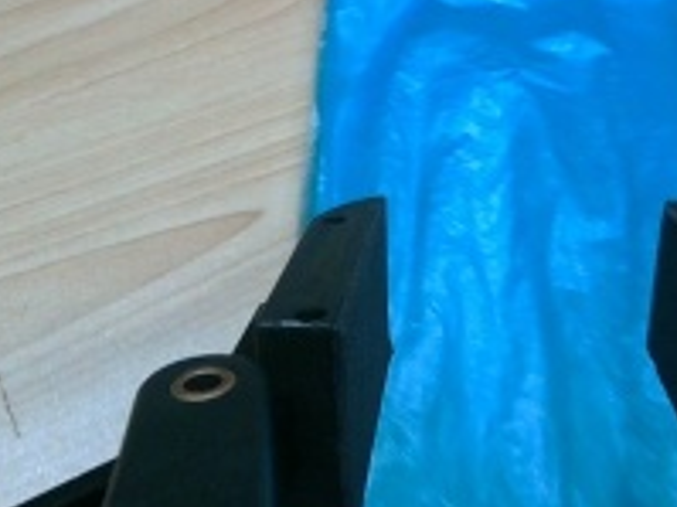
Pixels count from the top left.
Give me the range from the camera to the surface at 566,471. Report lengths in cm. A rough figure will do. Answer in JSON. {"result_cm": 15}
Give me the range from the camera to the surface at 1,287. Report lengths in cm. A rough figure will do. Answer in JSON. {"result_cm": 17}
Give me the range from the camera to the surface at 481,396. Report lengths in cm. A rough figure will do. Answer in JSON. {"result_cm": 16}
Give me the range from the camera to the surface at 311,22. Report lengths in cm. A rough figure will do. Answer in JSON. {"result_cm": 21}
